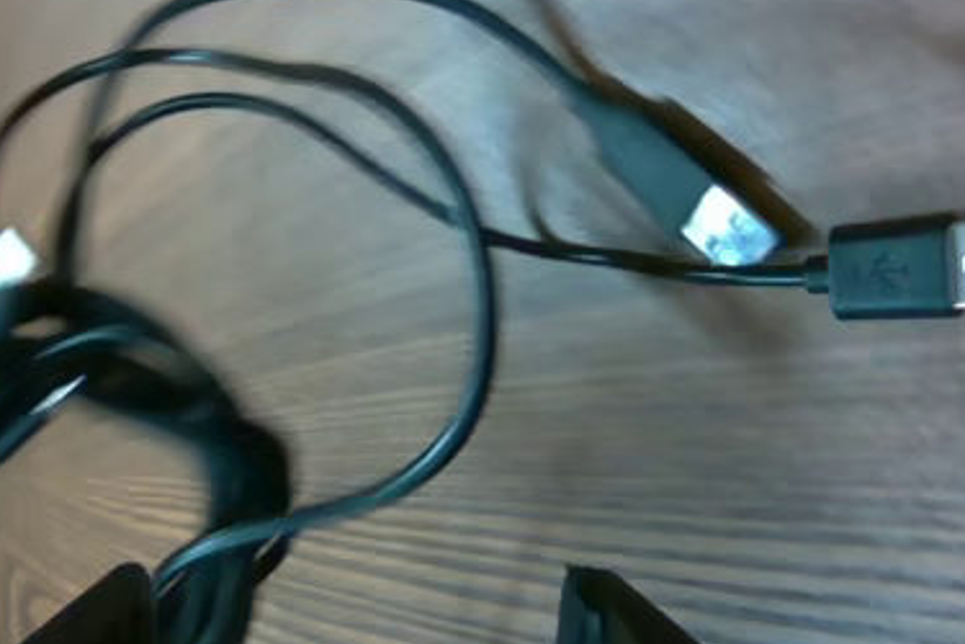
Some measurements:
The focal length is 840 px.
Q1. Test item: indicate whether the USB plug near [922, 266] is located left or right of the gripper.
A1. right

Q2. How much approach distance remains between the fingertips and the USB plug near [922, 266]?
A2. approx. 3.6 centimeters

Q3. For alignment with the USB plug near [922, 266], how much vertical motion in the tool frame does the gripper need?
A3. 2.7 centimeters up

